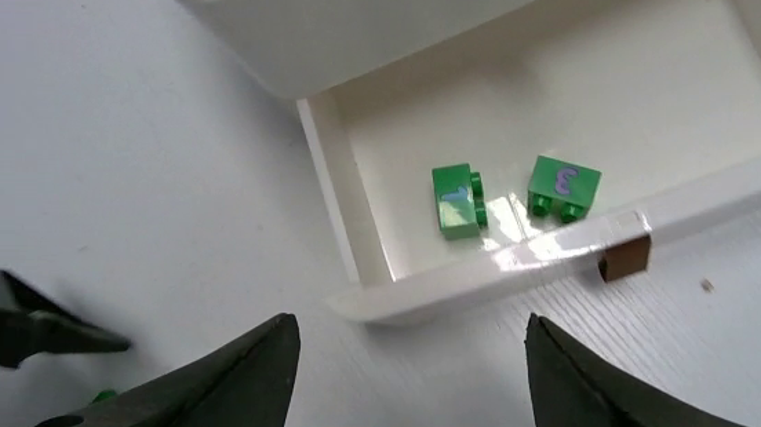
lateral offset of the drawer at <702, 73> from the gripper fingers?
A. left by 6.0 inches B. right by 6.0 inches

B

lateral offset of the dark green lego at <564, 185> from the gripper fingers?
A. left by 2.7 inches B. right by 2.7 inches

B

Determine if the end effector, advanced 4 inches along its pointing direction, would still be short of the drawer at <702, 73>.
A. Yes B. No

A

